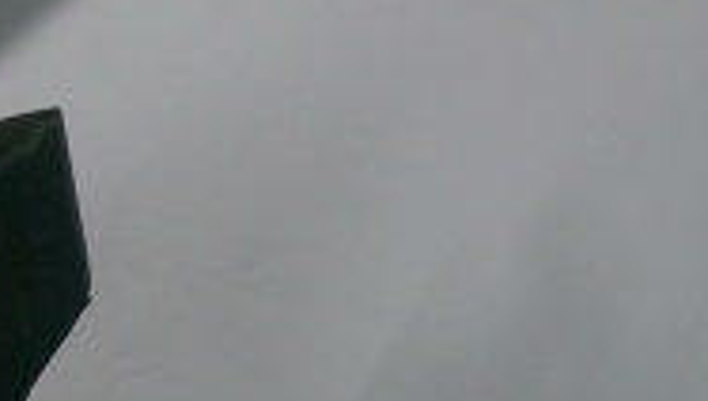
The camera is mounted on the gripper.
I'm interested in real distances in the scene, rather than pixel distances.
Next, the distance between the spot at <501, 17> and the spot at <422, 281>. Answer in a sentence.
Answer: The straight-line distance between the spot at <501, 17> and the spot at <422, 281> is 7.7cm.
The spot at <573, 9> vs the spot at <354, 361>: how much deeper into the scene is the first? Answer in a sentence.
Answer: Compared with the spot at <354, 361>, the spot at <573, 9> is farther from the lens by 4.5cm.
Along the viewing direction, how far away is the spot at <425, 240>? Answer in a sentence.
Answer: The spot at <425, 240> lies at roughly 17.3cm from the camera.
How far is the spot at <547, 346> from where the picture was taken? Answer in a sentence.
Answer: The distance between the lens and the spot at <547, 346> is 15.7cm.
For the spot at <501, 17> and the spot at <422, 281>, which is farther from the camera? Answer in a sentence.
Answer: Between the spot at <501, 17> and the spot at <422, 281>, the one lying at greater depth is the spot at <501, 17>.
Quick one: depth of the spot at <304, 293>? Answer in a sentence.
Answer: The spot at <304, 293> lies at roughly 16.9cm from the camera.
